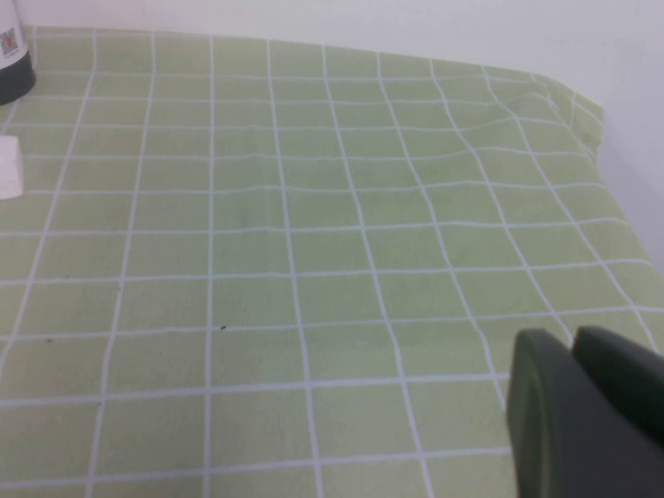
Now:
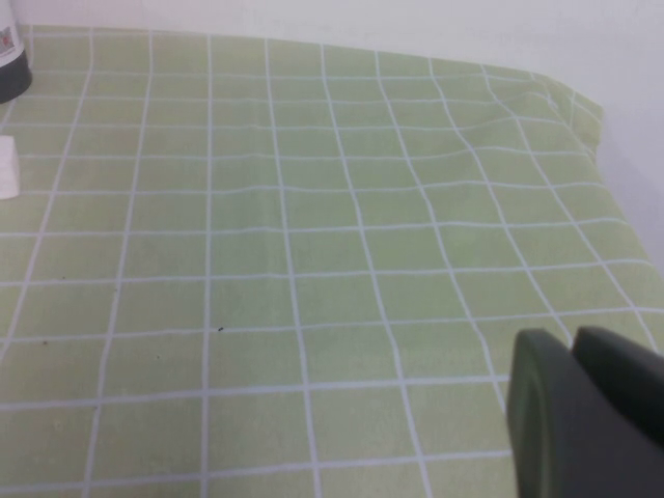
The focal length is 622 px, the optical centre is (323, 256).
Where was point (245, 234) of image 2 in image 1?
[247, 234]
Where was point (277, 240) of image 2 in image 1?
[279, 239]
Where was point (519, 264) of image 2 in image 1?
[519, 263]
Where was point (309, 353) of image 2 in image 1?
[311, 351]
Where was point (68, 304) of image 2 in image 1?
[72, 302]
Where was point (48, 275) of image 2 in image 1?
[52, 273]
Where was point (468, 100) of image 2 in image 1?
[469, 100]
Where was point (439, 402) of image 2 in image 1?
[439, 399]
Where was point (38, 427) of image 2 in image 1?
[43, 424]
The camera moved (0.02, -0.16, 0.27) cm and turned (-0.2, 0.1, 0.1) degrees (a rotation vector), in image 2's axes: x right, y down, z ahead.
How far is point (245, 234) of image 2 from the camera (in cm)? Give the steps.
Same point in image 1: (247, 234)
Lens distortion: small
Without the rotation = (247, 234) rotated by (0.2, -0.1, -0.1) degrees = (246, 232)
Disparity in y = 232 - 234 = -2 px, too small to triangulate
Depth ≈ 39.1 cm
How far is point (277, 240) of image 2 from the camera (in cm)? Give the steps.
Same point in image 1: (279, 239)
Lens distortion: small
Without the rotation = (279, 239) rotated by (0.2, -0.1, -0.1) degrees = (278, 237)
Disparity in y = 237 - 240 = -3 px, too small to triangulate
Depth ≈ 39.1 cm
